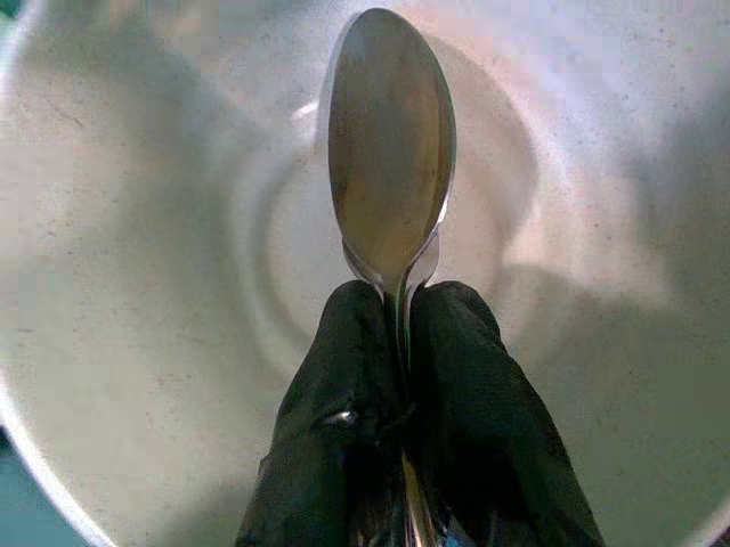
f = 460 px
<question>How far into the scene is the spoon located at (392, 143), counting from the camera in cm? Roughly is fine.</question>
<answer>10cm</answer>
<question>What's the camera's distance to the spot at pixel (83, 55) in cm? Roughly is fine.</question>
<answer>10cm</answer>
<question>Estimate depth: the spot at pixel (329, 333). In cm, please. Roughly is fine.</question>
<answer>8cm</answer>
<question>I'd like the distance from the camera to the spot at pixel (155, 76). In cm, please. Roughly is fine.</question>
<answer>11cm</answer>
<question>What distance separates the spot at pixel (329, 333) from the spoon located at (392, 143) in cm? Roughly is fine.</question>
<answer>5cm</answer>
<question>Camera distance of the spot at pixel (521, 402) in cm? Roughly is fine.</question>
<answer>6cm</answer>
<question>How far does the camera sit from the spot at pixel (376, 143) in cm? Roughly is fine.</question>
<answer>10cm</answer>
